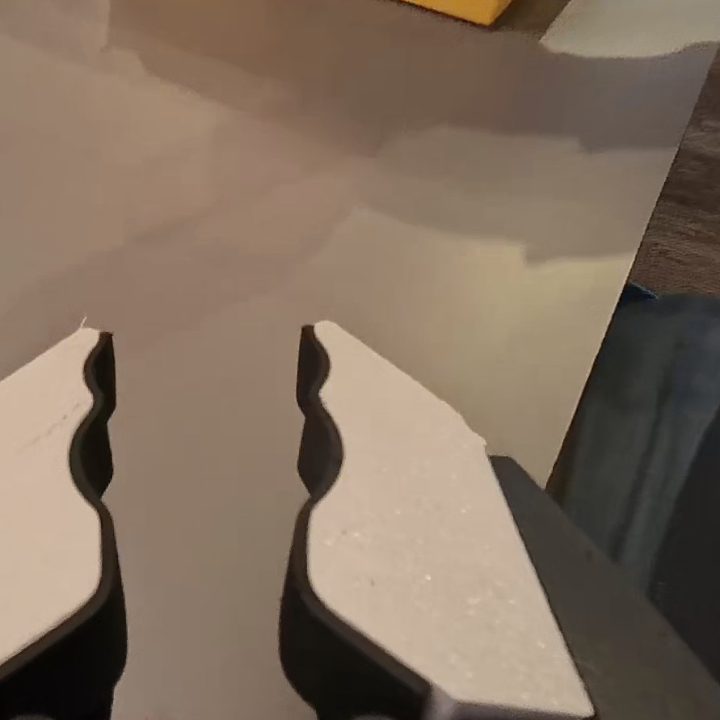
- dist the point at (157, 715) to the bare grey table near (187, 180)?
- ~22.5 cm.
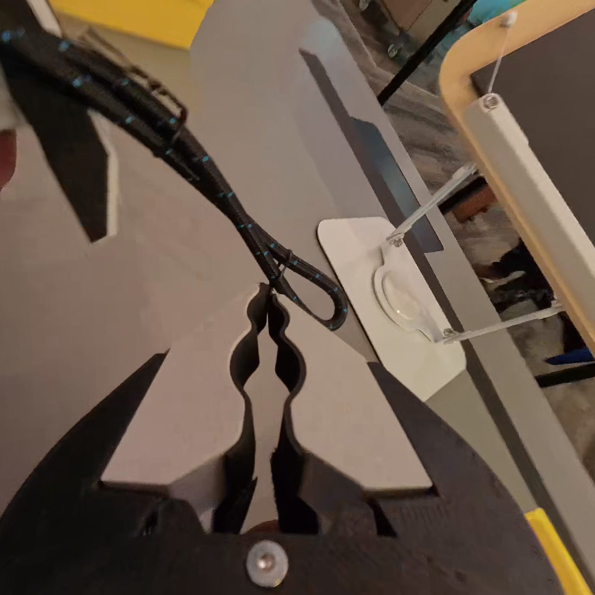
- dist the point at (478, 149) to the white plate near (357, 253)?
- ~15.2 cm.
